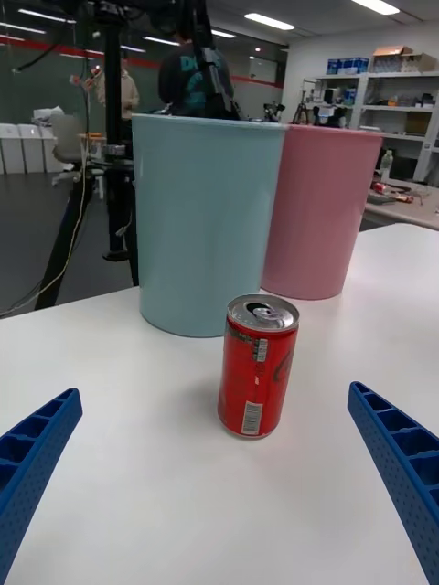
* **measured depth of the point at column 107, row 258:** 0.839 m.
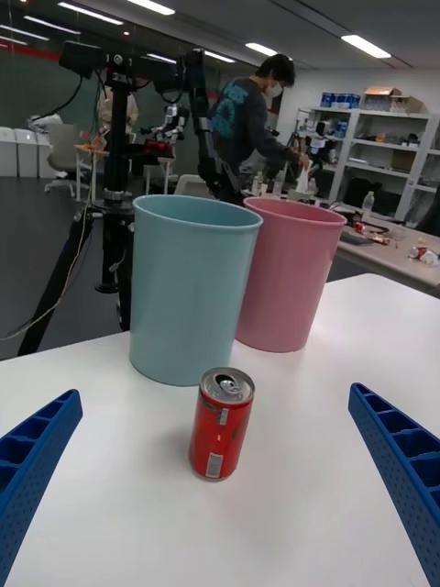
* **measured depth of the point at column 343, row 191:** 7.415 m.
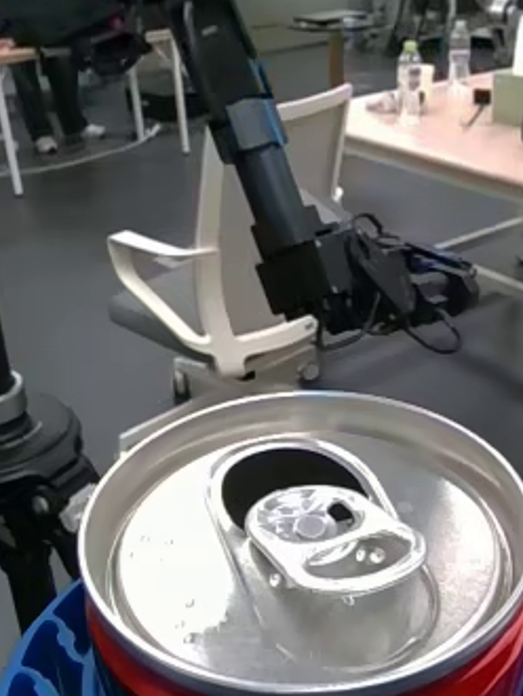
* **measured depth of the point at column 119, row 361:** 2.697 m.
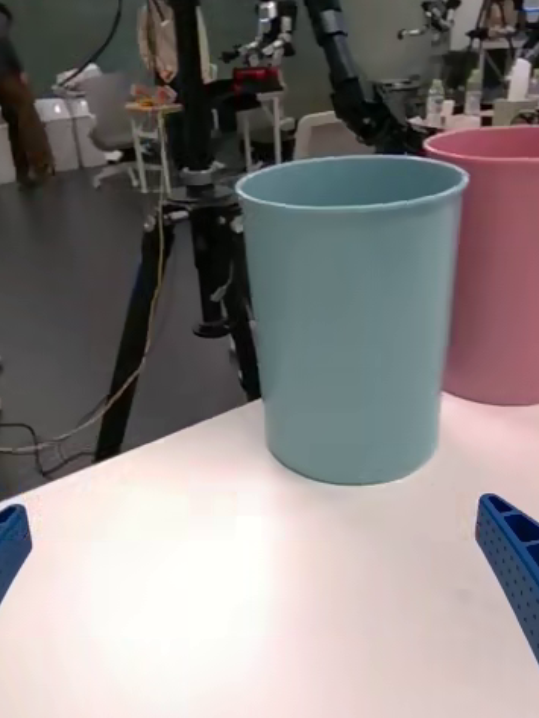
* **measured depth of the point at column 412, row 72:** 7.298 m.
